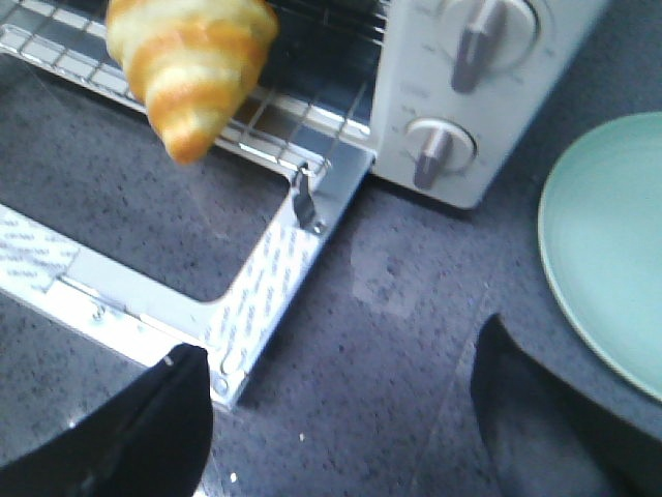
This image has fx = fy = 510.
<question>How much approach distance remains between the fingertips and the oven at (417, 93) (cm)?</question>
<answer>13.9</answer>
<question>Compute the distance along the gripper's forward axis from the finger tips to the plate at (601, 204). Measure in cm.</question>
<answer>21.3</answer>
<question>What direction, left or right, puts the gripper in line with the oven at (417, 93)?</question>
<answer>right</answer>
<question>How far is the plate at (601, 204) displaced sideways from the gripper fingers (cm)? Count right as positive.</question>
<answer>16.8</answer>
<question>Seen from my wrist camera, is the oven at (417, 93) above or below my line, and how far (cm)? Positive means up.</question>
<answer>5.0</answer>
